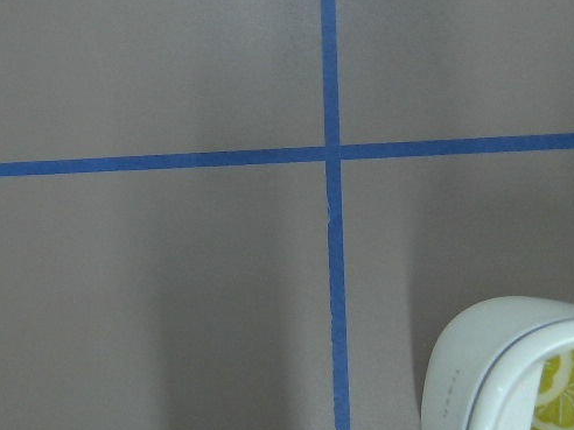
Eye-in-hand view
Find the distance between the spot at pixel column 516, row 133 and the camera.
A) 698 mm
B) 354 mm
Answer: B
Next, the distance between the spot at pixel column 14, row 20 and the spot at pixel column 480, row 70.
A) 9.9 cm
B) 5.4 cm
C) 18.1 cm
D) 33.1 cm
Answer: D
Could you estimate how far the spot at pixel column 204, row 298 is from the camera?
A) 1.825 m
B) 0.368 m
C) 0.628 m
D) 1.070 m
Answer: B
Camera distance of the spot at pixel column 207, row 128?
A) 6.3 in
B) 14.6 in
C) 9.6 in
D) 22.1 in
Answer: B
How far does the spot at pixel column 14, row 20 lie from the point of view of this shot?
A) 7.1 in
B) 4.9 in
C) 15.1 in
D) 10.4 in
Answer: C
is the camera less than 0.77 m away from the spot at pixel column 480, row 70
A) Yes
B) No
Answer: A
